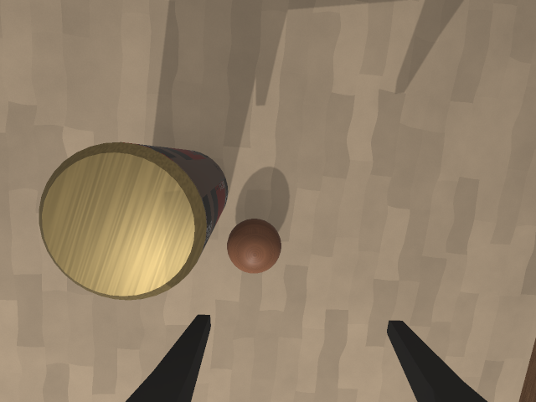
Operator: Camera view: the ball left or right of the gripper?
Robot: left
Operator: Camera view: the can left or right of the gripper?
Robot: left
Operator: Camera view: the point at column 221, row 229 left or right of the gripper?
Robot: left
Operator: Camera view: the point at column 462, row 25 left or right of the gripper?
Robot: right
